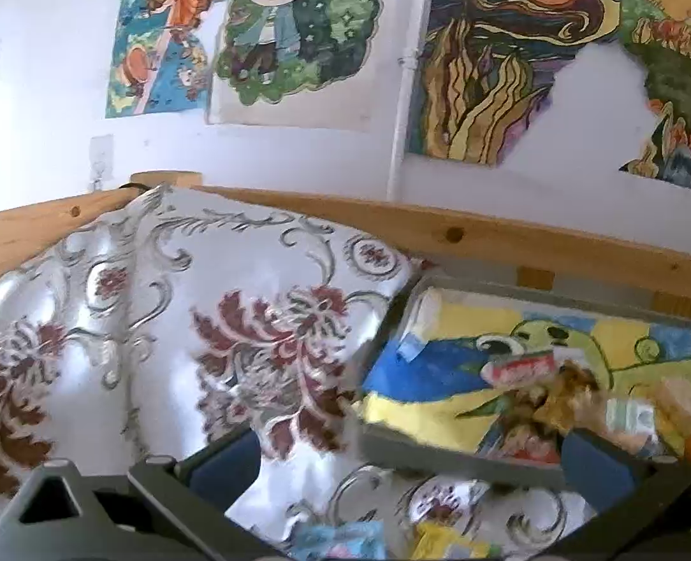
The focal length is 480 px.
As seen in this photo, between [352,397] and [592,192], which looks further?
[592,192]

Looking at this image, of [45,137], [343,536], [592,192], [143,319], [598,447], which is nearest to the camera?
[598,447]

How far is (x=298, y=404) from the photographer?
37.6 cm

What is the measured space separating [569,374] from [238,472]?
0.35m

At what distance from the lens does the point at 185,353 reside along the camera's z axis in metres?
0.36

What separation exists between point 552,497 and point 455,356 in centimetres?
18.3

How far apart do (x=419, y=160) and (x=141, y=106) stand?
493 millimetres

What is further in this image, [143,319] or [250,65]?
[250,65]

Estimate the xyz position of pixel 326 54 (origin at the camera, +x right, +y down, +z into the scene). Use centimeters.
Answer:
(-3.6, -32.3, 62.2)

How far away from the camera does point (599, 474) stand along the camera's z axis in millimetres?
101

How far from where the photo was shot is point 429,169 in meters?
0.62

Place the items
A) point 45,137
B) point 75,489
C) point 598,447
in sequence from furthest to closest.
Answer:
1. point 45,137
2. point 598,447
3. point 75,489

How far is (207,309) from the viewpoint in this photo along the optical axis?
1.327 ft

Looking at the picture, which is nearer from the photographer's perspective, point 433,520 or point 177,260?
point 433,520

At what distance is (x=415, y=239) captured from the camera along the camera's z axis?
57.9cm

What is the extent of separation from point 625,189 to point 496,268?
21.8 centimetres

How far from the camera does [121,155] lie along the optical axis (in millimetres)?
768

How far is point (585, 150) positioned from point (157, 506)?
0.63m

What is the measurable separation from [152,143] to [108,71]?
19.4 cm

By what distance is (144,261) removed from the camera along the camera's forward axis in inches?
16.09

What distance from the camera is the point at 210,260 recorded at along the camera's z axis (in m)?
0.44

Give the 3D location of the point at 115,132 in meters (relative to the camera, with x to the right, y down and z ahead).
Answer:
(-0.426, -0.273, 0.761)

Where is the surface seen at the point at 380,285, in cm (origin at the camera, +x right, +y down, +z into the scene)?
(3.6, 0.5, 48.7)
